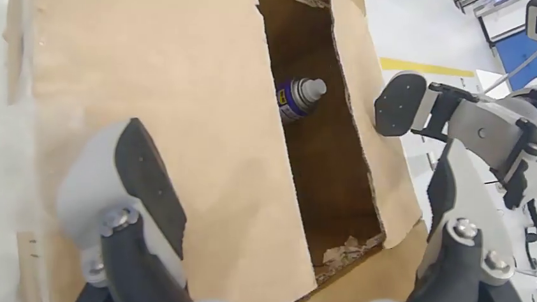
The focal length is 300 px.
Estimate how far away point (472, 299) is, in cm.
6.9
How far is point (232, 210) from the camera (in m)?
0.169
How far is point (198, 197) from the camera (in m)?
0.156
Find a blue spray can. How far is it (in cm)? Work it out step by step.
Location: (297, 97)
Edge pixels: (298, 78), (306, 115)
Size in pixels = sqrt((306 - 298)^2 + (115 - 78)^2) = 38 px
Physical size ≈ 4.0 cm
Distance = focal length * physical size / size in pixels = 300 * 4.0 / 38 = 31.6 cm
